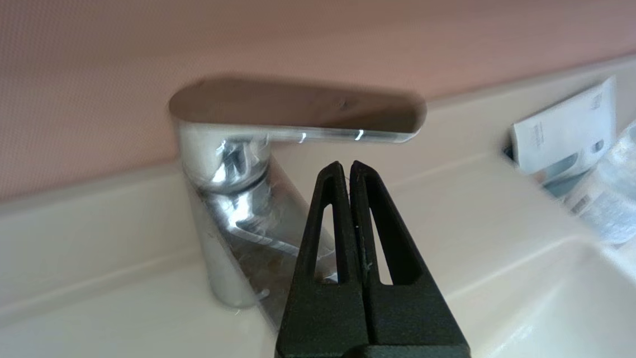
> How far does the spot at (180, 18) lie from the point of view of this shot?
about 20.1 centimeters
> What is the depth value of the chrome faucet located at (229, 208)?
about 18.1 centimeters
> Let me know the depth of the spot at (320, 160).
about 29.4 centimeters
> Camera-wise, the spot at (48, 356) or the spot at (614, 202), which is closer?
the spot at (48, 356)
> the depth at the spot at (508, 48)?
about 31.7 centimeters
